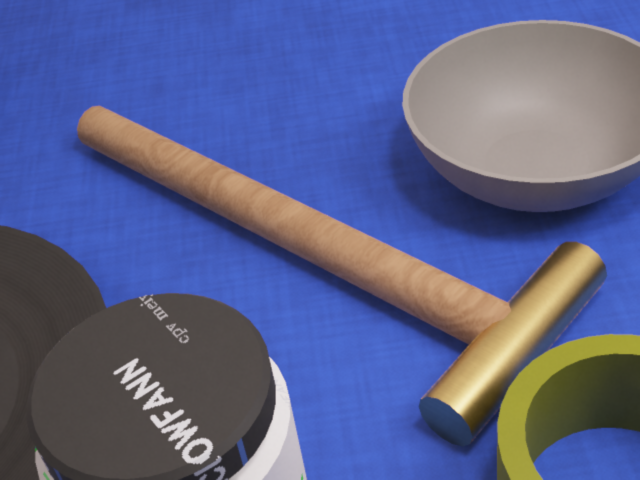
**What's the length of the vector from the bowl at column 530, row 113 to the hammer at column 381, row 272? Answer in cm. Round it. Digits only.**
16

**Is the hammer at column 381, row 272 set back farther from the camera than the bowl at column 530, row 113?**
no

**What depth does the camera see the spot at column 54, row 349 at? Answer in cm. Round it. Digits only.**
30

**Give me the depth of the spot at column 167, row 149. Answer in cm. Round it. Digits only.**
55

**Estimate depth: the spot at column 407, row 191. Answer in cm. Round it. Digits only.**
54

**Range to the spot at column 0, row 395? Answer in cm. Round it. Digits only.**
47

